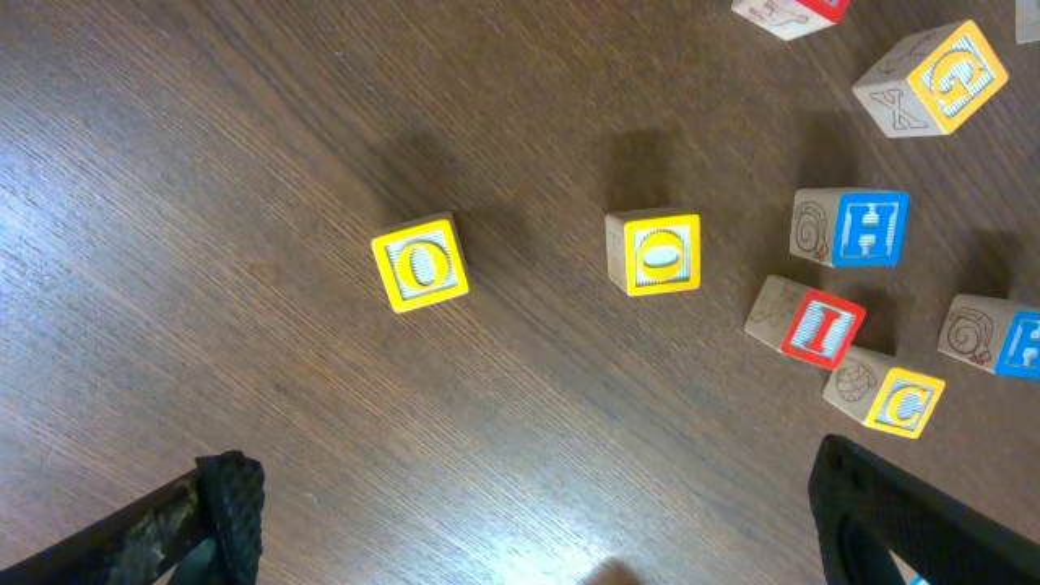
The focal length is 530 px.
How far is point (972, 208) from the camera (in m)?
0.250
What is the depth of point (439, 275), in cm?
20.2
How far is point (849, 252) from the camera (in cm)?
21.5
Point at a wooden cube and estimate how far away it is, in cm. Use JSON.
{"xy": [940, 73], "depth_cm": 20.0}
